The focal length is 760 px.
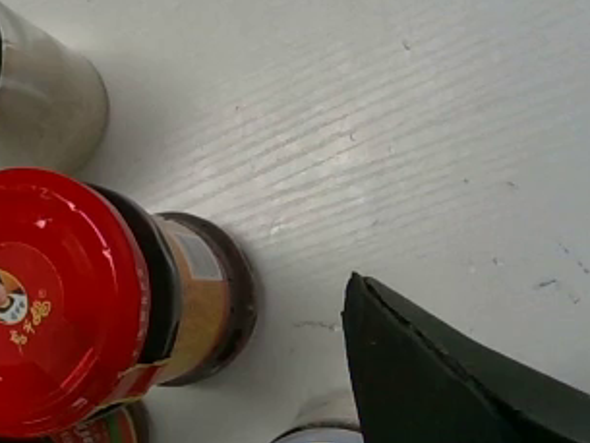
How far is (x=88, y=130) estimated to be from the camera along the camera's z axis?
0.307 metres

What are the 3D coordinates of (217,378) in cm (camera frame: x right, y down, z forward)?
(-3.1, 6.2, 30.2)

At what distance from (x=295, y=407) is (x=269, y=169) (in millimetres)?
93

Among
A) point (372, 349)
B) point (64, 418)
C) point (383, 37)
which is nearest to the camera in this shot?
point (372, 349)

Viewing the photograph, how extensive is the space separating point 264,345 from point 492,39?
0.472 ft

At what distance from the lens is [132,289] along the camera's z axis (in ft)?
0.565

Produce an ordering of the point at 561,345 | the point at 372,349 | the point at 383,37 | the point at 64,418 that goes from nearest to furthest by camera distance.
the point at 372,349 → the point at 64,418 → the point at 561,345 → the point at 383,37

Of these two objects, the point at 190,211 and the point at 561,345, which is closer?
the point at 561,345

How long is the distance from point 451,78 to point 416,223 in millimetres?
56

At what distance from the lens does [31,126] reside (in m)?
0.265

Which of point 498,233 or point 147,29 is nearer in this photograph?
point 498,233

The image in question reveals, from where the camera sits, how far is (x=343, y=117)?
30.2 cm

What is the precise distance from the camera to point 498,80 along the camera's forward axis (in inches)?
11.54

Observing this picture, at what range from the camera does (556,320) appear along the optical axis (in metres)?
0.282

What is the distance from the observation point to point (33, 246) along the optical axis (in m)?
0.176

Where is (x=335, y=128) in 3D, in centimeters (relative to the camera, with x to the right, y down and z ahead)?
(1.5, -3.6, 30.2)

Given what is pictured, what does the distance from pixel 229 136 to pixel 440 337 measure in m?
0.207

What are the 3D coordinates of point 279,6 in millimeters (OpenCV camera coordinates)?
(-7, -88, 311)

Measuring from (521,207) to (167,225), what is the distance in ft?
0.428

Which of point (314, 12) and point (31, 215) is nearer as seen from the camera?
point (31, 215)

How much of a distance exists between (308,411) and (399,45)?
5.69 inches

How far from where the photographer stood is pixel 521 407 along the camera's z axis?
3.53 inches

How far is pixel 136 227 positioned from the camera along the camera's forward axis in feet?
0.612
